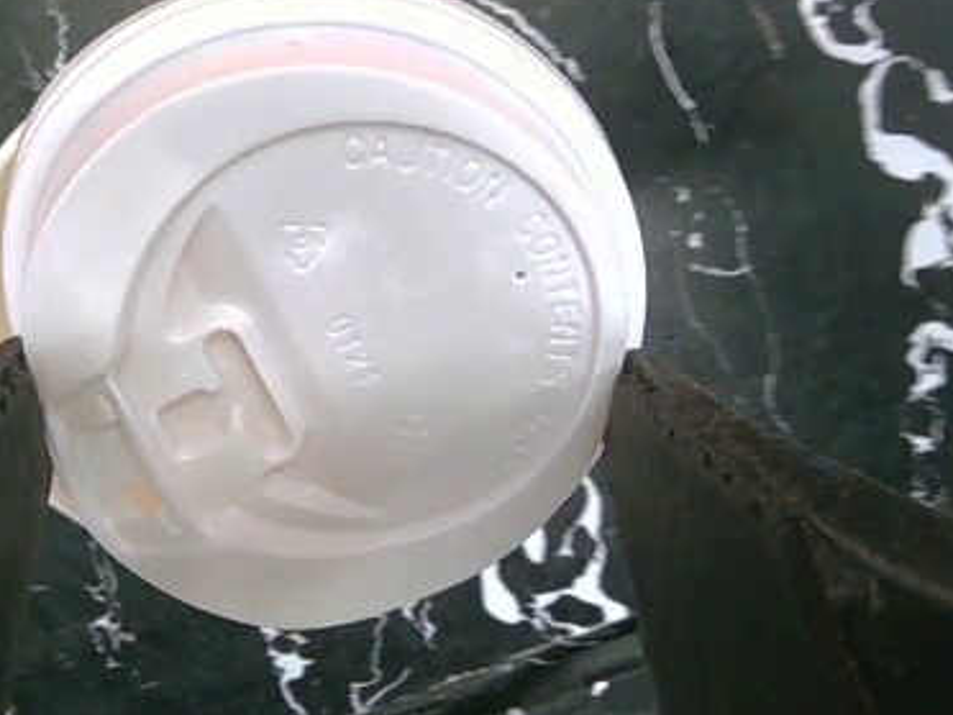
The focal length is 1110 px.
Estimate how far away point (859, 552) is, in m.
0.080
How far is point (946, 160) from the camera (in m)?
0.309
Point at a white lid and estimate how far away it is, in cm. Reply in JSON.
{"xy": [324, 295], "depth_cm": 13.5}
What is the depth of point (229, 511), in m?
0.143
